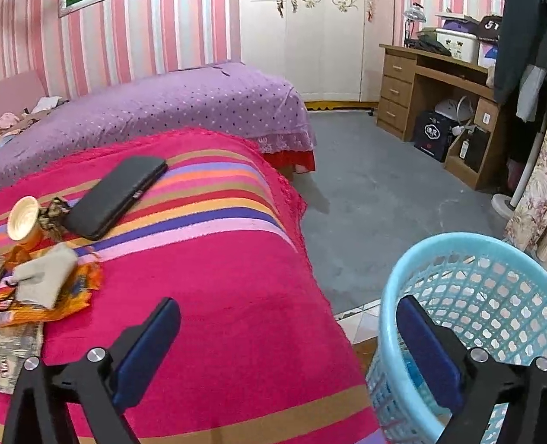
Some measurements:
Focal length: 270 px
**What's the z-distance of the orange wrapper at x=71, y=300 from the camera? Report lengths in cm.**
17.1 centimetres

**How much farther from the camera is the spot at x=350, y=38 than the spot at x=314, y=341? Report lengths in cm.**
186.3 centimetres

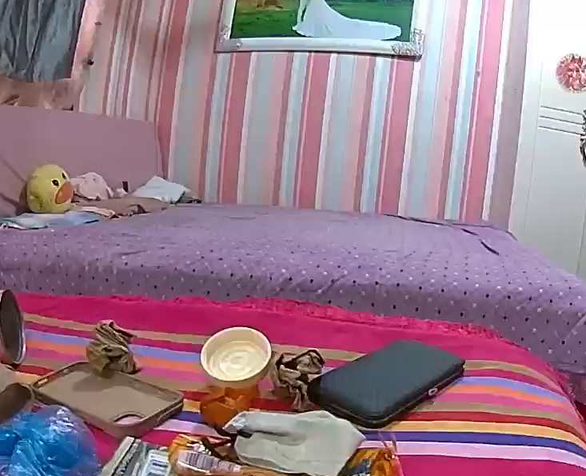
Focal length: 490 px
**What's the z-distance of the spot at x=361, y=169 from the camera? Report lengths in cm.**
307.1 centimetres

**How much farther from the camera is the spot at x=156, y=2 than the spot at x=528, y=133? Report lengths in cm.**
89.0 centimetres

